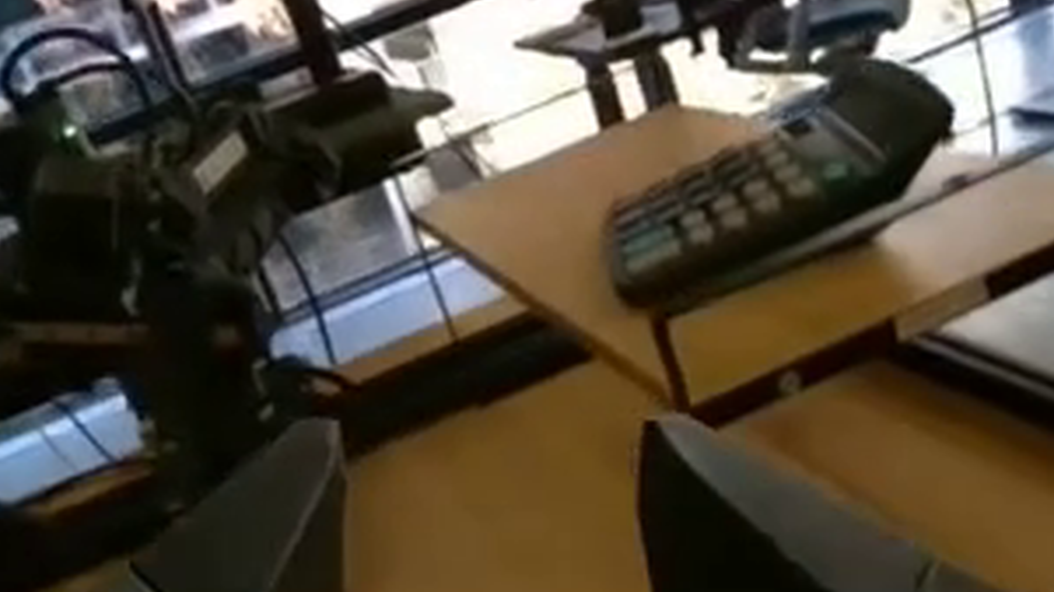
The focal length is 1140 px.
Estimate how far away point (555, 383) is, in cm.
76.8
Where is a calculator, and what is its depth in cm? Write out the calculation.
Pixel: (845, 141)
Endpoints: (615, 281), (939, 93)
Size in pixels = sqrt((939 - 615)**2 + (281 - 93)**2) = 375 px
Actual size ~ 14.5 cm
Depth = focal length * actual size / size in pixels = 1140 * 14.5 / 375 = 44.1 cm
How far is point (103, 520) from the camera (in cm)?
75.5
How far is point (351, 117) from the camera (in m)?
1.182
